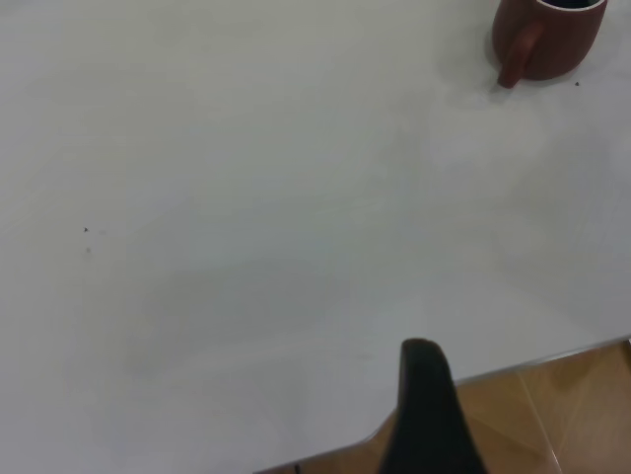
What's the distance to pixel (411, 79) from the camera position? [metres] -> Estimated at 0.606 m.
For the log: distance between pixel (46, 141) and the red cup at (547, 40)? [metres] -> About 0.469 m.
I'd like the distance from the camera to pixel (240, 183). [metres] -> Looks like 0.556 m.
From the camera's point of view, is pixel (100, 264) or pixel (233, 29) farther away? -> Pixel (233, 29), by depth.
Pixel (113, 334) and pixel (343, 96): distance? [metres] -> My estimate is 0.309 m.
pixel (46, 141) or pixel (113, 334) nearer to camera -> Pixel (113, 334), I think.
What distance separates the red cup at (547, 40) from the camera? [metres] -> 0.537 m.
